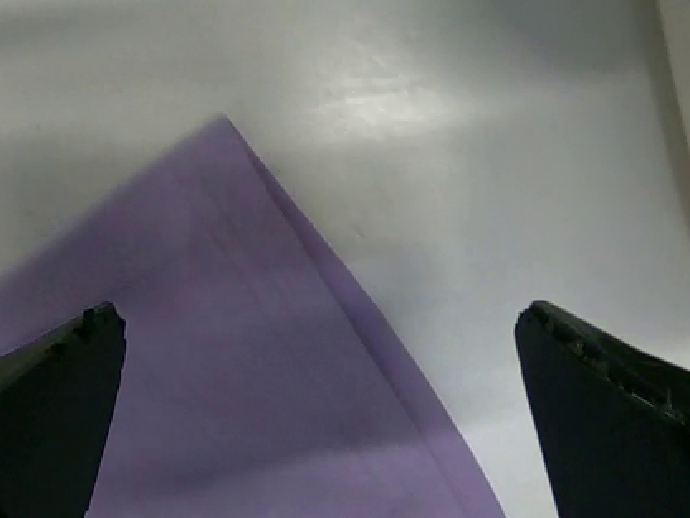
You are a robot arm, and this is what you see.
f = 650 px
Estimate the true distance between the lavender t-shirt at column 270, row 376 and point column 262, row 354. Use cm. 0.7
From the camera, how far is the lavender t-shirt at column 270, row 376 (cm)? 20.1
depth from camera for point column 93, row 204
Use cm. 18.3
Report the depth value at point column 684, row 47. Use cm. 17.6
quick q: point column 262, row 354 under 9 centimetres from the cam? nope
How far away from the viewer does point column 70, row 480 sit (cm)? 11.7
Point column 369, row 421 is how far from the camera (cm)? 20.9
